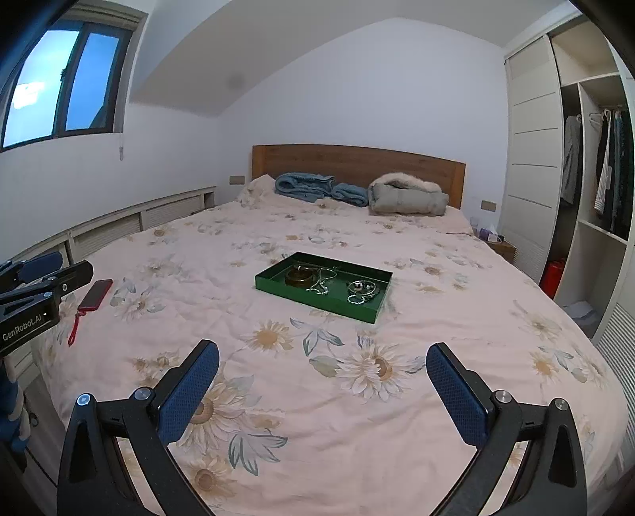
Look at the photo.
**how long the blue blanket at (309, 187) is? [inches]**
Measured along its longest side, the blue blanket at (309, 187) is about 16.0 inches.

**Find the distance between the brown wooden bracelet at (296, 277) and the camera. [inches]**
The distance between the lens and the brown wooden bracelet at (296, 277) is 25.8 inches.

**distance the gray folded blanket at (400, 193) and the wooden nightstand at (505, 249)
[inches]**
A string stretched from the gray folded blanket at (400, 193) to the wooden nightstand at (505, 249) would measure 39.0 inches.

